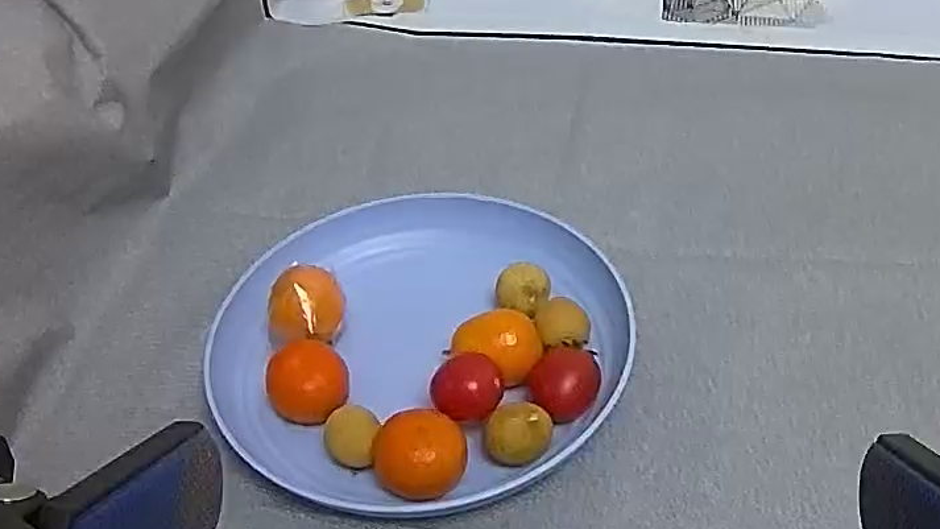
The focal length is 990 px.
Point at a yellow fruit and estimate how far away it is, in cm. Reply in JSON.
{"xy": [350, 435], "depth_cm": 40.0}
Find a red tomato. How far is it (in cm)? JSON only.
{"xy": [568, 376], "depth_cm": 41.2}
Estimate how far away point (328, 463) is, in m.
0.407
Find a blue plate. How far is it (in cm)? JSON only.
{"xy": [415, 263], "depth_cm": 49.9}
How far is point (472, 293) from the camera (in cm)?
48.1
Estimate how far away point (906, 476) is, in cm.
11.2
